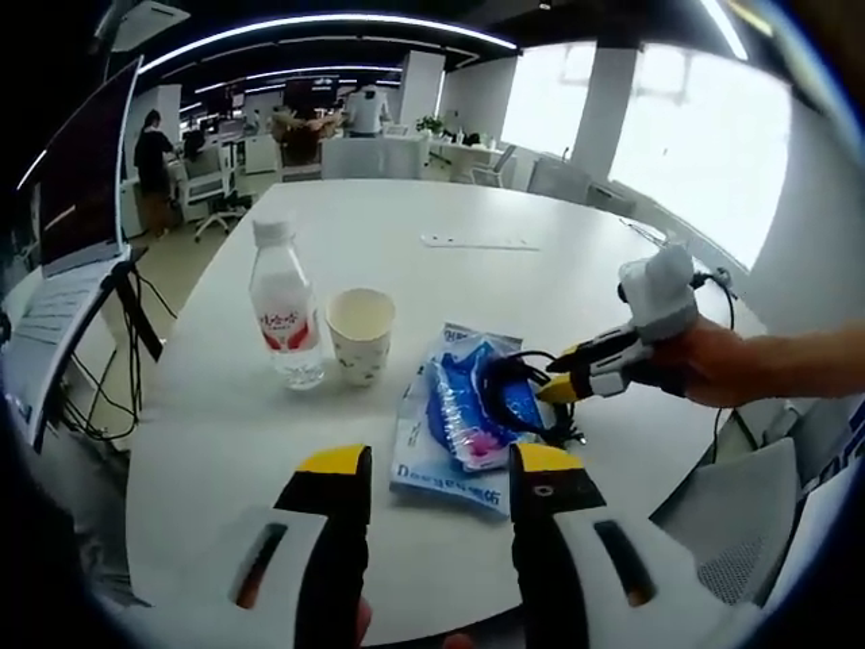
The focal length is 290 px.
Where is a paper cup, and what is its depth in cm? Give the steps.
Pixel: (361, 314)
Edges: (350, 383), (364, 288)
Size in pixels = √((364 - 350)² + (383 - 288)²) = 96 px
Physical size ≈ 9.6 cm
Depth = focal length · physical size / size in pixels = 290 · 9.6 / 96 = 29.0 cm
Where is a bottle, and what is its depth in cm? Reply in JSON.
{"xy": [284, 303], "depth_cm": 19.5}
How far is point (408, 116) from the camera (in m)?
4.718
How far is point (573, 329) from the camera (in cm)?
42.1
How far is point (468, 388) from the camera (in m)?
0.273
